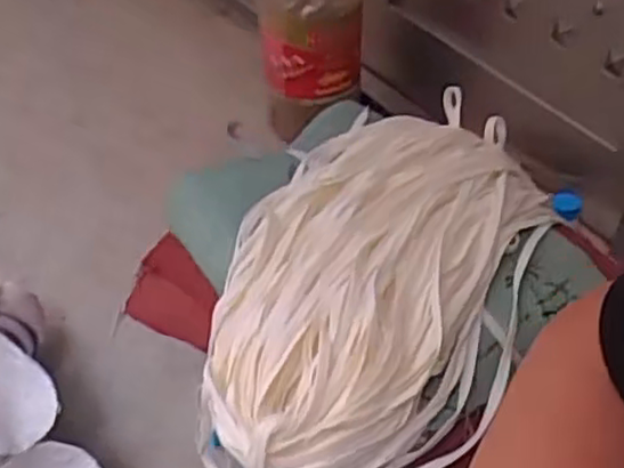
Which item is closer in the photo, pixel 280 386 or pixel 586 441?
pixel 586 441

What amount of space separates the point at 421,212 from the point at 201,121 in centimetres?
78.2

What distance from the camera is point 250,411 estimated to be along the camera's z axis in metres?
0.54

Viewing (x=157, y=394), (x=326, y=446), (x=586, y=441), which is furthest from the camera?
(x=157, y=394)

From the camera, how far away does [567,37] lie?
1.07 m

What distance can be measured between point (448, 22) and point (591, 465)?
1017 mm

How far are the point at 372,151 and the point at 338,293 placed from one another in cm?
17.0

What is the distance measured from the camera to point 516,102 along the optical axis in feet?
4.32

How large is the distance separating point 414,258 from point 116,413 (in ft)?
1.58

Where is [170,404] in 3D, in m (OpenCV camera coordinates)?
(-0.161, 0.198, 0.919)

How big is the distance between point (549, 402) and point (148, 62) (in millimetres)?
1086

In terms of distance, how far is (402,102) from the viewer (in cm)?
145.9

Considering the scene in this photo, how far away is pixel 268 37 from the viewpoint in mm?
1187

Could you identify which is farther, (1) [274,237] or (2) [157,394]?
(2) [157,394]

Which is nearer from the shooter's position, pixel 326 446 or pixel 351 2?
pixel 326 446

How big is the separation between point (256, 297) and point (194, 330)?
0.339ft

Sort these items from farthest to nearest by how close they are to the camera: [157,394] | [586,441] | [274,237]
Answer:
[157,394] > [274,237] > [586,441]

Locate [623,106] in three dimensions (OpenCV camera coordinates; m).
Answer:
(0.402, -0.163, 1.003)

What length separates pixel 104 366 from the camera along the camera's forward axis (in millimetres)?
940

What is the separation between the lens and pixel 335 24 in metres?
1.29

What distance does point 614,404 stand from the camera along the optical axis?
27.5 centimetres

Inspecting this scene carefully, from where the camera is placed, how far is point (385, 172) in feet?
2.14

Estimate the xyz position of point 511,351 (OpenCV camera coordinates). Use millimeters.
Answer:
(146, 85, 562)
